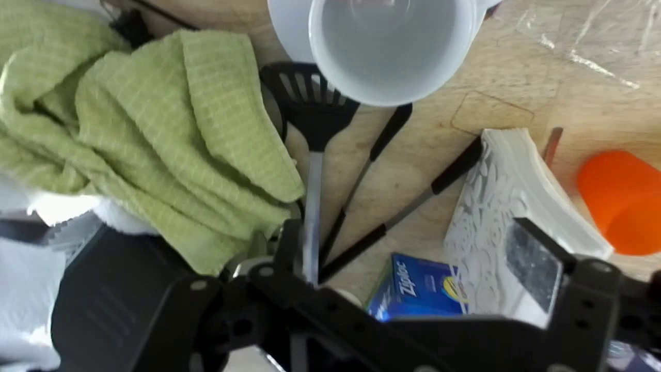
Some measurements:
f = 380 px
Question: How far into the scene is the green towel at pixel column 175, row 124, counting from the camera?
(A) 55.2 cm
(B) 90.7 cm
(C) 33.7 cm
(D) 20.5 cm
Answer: (C) 33.7 cm

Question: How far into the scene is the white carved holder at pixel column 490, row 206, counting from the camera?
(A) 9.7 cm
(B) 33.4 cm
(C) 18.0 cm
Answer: (B) 33.4 cm

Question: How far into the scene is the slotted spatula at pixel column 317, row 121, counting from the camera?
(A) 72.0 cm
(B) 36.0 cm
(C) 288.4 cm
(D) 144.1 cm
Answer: (B) 36.0 cm

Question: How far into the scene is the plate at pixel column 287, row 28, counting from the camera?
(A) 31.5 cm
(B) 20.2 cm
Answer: (A) 31.5 cm

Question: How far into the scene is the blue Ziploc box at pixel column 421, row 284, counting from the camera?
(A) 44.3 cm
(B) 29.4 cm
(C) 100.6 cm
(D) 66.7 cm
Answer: (A) 44.3 cm

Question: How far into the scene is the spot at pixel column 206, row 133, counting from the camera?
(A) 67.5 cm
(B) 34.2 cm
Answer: (B) 34.2 cm

